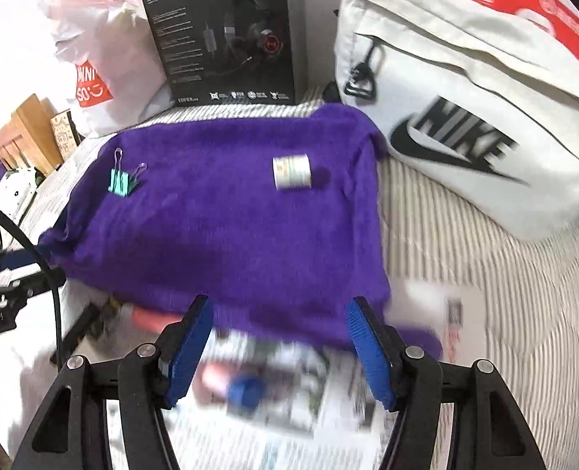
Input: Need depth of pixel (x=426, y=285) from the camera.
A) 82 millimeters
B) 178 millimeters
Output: B
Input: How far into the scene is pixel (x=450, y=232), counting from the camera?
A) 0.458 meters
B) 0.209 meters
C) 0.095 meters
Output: B
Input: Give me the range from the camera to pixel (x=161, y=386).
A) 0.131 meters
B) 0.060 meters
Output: B
